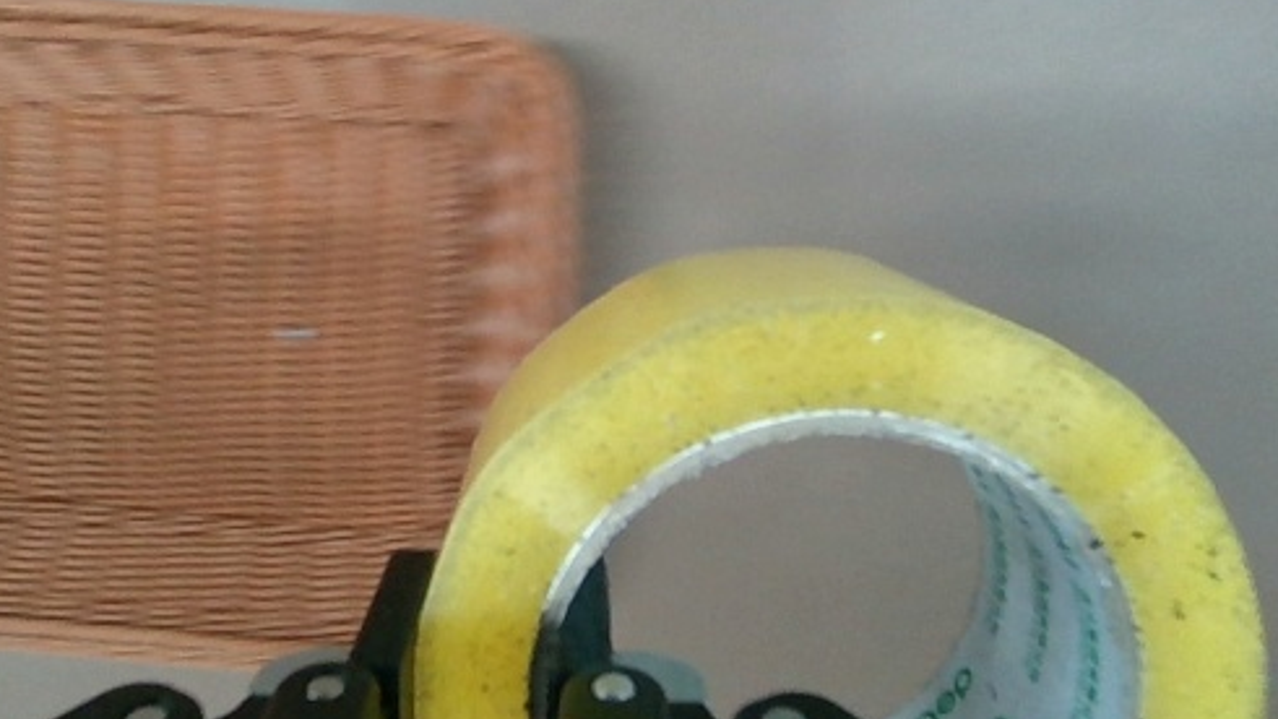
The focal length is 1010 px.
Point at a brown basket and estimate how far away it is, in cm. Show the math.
Pixel: (128, 308)
Endpoints: (113, 653), (154, 5)
Apparent span = sqrt((154 - 113)^2 + (653 - 5)^2) = 649 px
Actual span ≈ 24.3 cm
Distance from the camera = focal length * actual span / apparent span = 1010 * 24.3 / 649 = 37.8 cm
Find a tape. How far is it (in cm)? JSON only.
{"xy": [1097, 704], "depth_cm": 13.6}
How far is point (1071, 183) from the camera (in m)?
0.406
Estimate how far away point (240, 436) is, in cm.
42.7
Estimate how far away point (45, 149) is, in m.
0.406
